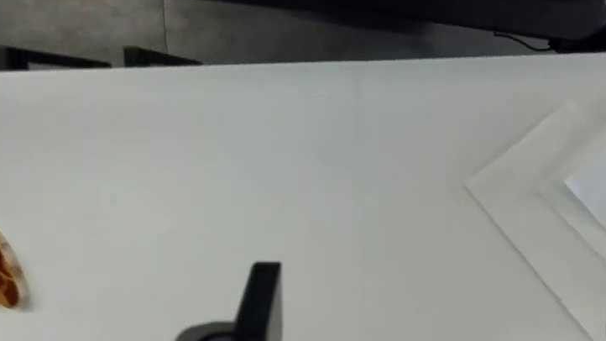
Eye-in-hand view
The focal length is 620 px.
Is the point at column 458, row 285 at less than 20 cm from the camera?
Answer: No
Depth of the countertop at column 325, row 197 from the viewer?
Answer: 38.9 cm
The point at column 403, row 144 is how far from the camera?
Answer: 38.2 cm
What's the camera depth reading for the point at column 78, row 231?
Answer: 40.4 cm
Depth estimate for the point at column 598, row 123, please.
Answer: 37.2 cm
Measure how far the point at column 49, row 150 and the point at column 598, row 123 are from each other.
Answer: 34.3 cm
